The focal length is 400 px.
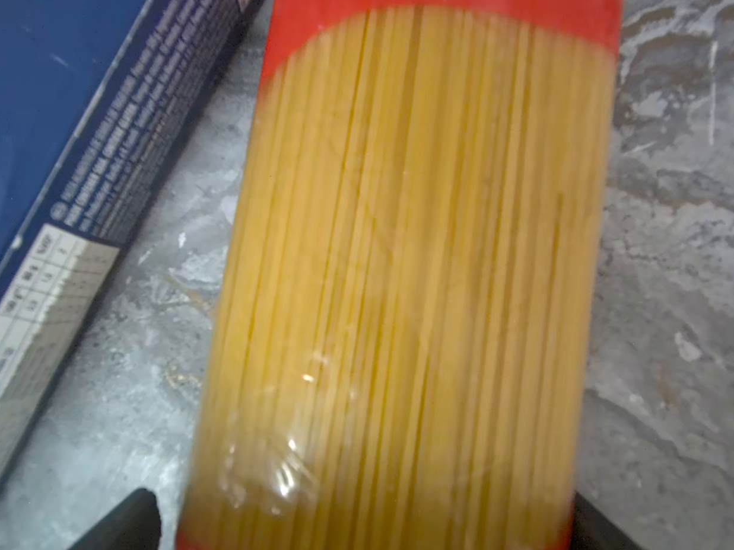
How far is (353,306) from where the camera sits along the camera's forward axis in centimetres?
7.4

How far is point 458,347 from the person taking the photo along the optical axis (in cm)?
7.3

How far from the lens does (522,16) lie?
0.085 metres

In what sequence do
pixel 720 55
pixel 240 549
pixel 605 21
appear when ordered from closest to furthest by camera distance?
pixel 240 549 → pixel 605 21 → pixel 720 55

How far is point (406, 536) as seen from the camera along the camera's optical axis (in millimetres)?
68

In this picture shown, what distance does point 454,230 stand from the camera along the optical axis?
77 millimetres

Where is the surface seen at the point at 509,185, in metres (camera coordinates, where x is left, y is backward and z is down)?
(-0.028, -0.080, -0.017)

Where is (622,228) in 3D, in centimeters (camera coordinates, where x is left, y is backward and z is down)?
(-6.6, -10.6, -1.1)

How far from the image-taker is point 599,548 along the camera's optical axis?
77 millimetres

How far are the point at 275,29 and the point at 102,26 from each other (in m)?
0.036

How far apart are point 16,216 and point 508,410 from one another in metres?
0.103

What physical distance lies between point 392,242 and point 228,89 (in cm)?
7.4

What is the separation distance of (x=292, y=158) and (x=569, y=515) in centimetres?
8.7

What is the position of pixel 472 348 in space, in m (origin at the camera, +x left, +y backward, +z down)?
(-0.019, -0.074, 0.013)

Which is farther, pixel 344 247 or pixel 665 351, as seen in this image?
pixel 665 351

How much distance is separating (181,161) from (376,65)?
64 millimetres

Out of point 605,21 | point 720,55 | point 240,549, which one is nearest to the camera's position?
point 240,549

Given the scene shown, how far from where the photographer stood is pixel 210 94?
0.372ft

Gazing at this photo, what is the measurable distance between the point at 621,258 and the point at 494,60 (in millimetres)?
58

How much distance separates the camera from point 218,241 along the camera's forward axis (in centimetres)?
11.0

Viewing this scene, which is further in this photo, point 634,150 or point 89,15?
point 634,150

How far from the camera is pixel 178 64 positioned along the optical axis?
0.093m

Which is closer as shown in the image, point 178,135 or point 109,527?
point 109,527
